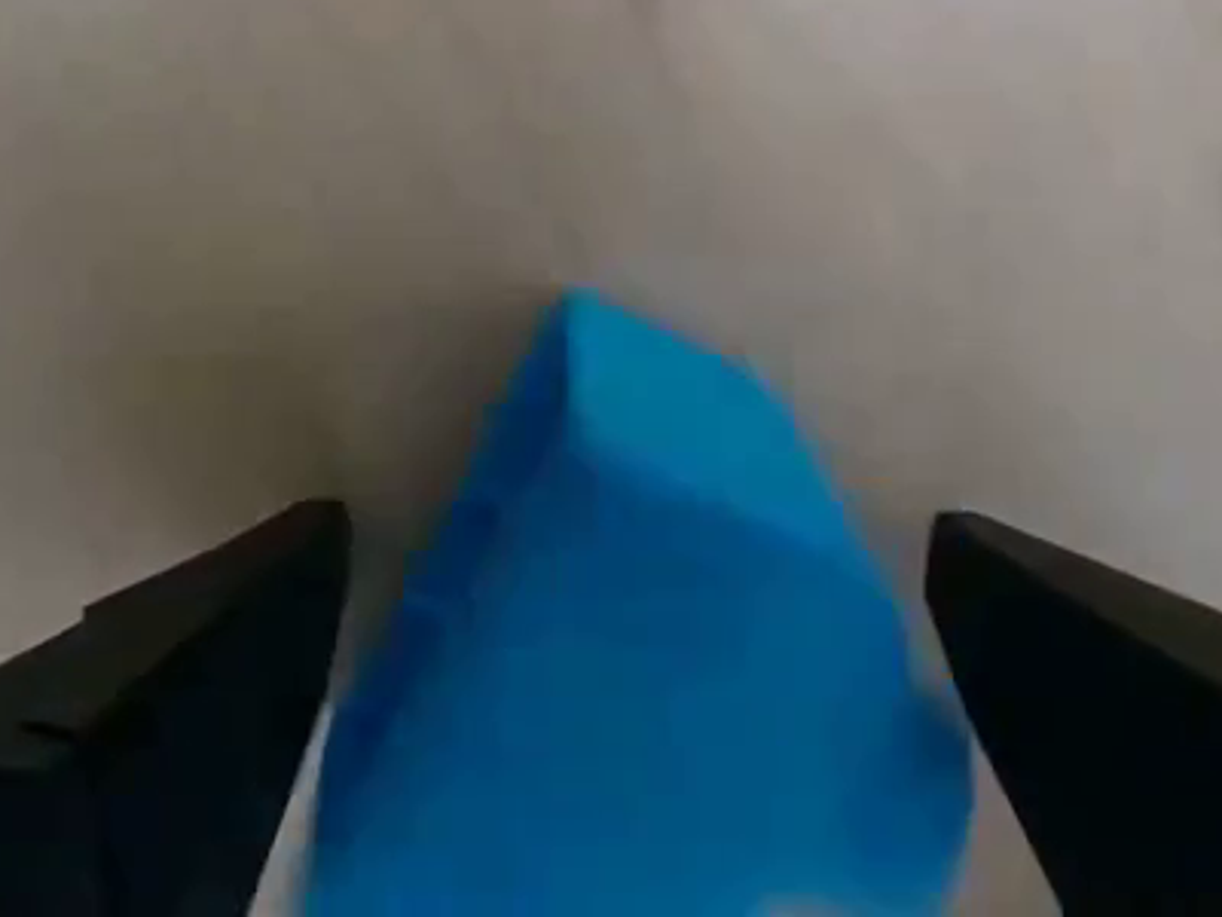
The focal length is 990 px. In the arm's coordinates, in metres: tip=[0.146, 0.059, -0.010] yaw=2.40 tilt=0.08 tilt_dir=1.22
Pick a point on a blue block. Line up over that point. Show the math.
Blue block: pixel (643, 735)
Where the gripper would land: (653, 537)
Gap right in the picture ≈ -0.003 m
Gap up in the picture ≈ -0.006 m
Picture right, in the arm's axes = (cos(yaw), sin(yaw)) = (cos(2.40), sin(2.40)) = (-0.737, 0.675)
Picture up, in the arm's axes = (-sin(yaw), cos(yaw)) = (-0.675, -0.737)
Move = gap right * picture right + gap up * picture up = -0.003 * (-0.737, 0.675) + (-0.006) * (-0.675, -0.737) = (0.006, 0.002) m
Goal = tip + move = (0.146, 0.059) + (0.006, 0.002) = (0.152, 0.061) m
Length of the move = sqrt(0.006^2 + 0.002^2) = 0.006 m
Lined up already (within 0.02 m)? 0.006 < 0.02, so yes
